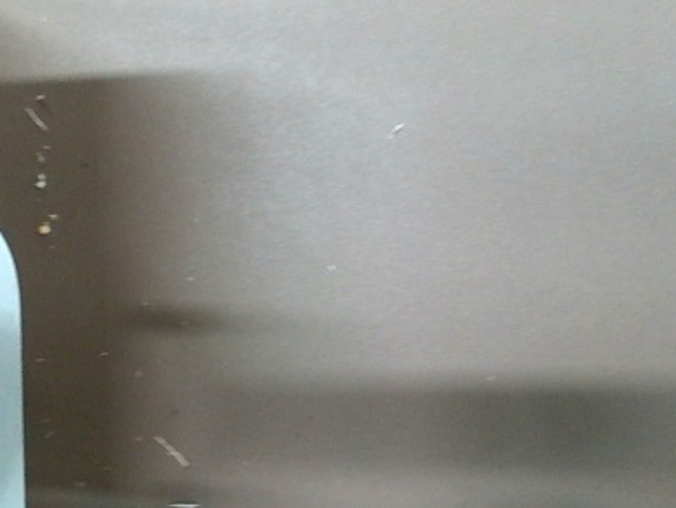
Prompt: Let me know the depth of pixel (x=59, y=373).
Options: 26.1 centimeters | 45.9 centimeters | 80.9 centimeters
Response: 26.1 centimeters

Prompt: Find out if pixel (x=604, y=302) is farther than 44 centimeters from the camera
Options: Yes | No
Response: No

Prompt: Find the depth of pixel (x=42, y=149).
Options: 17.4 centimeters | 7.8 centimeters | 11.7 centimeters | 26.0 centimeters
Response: 26.0 centimeters

